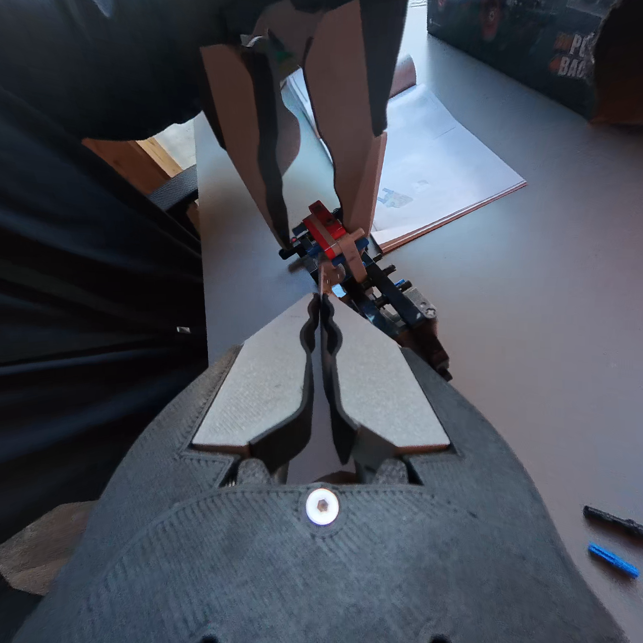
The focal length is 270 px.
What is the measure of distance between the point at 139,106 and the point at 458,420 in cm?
38.9

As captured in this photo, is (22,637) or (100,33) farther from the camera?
(100,33)

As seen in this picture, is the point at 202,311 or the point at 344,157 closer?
the point at 344,157

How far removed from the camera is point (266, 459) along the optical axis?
0.07 metres

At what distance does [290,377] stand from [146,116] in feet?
1.17

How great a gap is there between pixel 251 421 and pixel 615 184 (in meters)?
0.29

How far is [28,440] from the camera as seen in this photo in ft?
0.70

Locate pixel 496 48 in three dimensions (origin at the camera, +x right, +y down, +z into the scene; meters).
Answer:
(0.175, -0.273, 0.270)

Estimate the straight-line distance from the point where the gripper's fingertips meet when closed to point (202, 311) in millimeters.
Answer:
291

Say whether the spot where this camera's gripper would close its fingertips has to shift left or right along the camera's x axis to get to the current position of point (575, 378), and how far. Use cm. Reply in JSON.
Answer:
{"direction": "right", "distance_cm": 15.2}

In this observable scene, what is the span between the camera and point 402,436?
0.218 ft

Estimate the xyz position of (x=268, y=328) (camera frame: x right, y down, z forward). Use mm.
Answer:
(-21, 3, 105)

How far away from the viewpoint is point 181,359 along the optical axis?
0.34m

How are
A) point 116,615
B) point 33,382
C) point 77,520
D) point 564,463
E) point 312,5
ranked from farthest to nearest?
point 77,520 → point 33,382 → point 564,463 → point 312,5 → point 116,615

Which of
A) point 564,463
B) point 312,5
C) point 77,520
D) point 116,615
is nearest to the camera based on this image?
point 116,615

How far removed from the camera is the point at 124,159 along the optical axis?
92.2 centimetres

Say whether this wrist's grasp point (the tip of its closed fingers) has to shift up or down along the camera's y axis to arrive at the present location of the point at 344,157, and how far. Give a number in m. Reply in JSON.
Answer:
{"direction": "up", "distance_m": 0.061}

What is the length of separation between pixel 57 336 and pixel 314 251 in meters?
0.25

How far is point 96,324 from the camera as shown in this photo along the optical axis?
0.869 feet

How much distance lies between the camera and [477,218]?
0.22m

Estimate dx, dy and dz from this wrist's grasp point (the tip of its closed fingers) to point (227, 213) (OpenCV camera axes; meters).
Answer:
(-0.119, -0.123, 0.190)

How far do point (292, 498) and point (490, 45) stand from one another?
1.395 ft

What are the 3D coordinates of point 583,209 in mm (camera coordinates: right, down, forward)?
(192, -82, 198)

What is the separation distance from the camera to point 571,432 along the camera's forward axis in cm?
15.3

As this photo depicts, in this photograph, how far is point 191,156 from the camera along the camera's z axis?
80.63 inches

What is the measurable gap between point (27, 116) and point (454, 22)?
1.427 feet

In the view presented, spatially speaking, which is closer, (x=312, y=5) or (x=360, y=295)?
(x=312, y=5)
